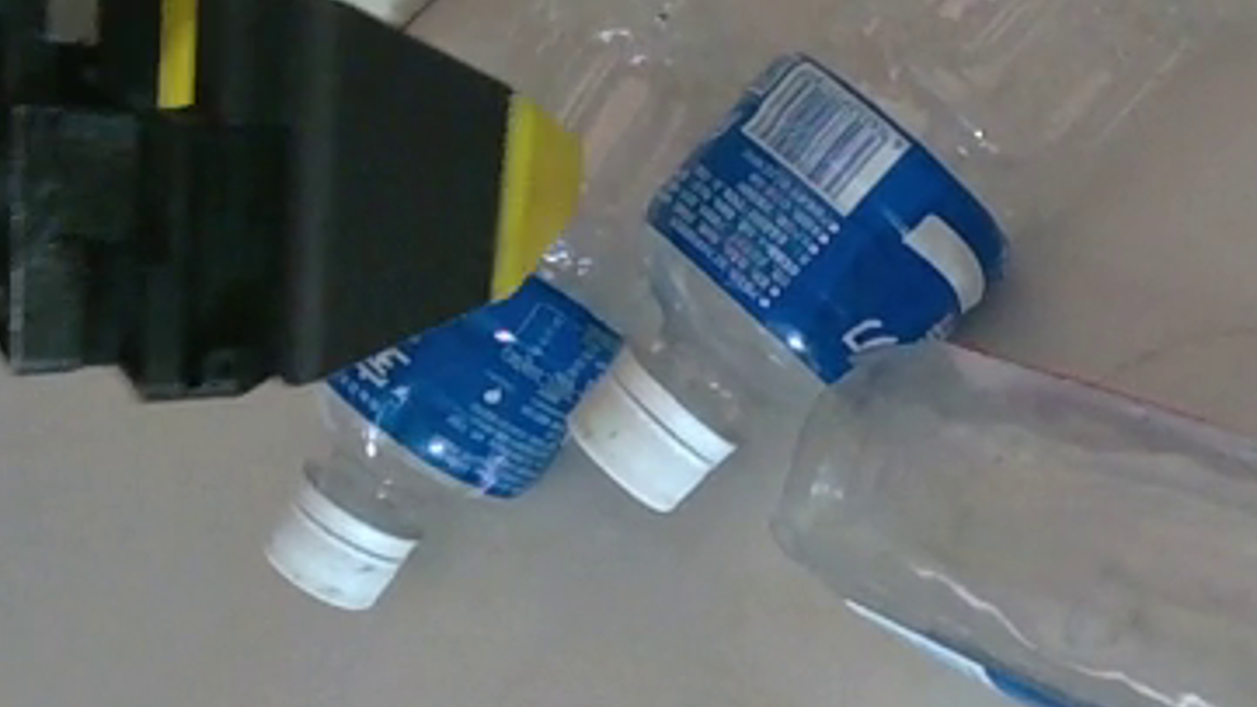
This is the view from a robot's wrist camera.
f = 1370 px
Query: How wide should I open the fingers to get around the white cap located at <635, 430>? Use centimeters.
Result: 2.8 cm.
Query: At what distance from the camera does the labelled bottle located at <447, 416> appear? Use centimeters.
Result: 29.6 cm.
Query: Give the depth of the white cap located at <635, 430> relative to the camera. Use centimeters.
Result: 27.3 cm.
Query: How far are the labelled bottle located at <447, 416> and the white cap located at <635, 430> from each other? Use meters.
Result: 0.048 m.
